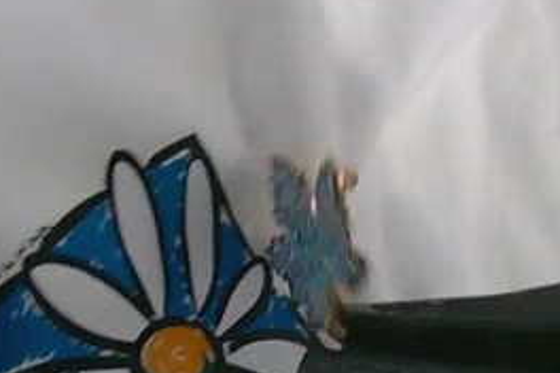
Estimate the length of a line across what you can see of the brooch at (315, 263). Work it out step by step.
True size ≈ 3.9 cm
Endpoints: (313, 326), (320, 165)
Size in pixels = sqrt((320 - 313)^2 + (326 - 165)^2) = 161 px
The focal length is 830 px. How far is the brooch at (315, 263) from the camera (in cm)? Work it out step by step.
Distance from the camera = focal length * true size / size in pixels = 830 * 3.9 / 161 = 20.1 cm
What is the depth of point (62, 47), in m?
0.152
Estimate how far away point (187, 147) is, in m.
0.172
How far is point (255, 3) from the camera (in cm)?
18.2
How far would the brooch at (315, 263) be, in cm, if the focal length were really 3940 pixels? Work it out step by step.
Distance from the camera = focal length * true size / size in pixels = 3940 * 3.9 / 161 = 95.4 cm
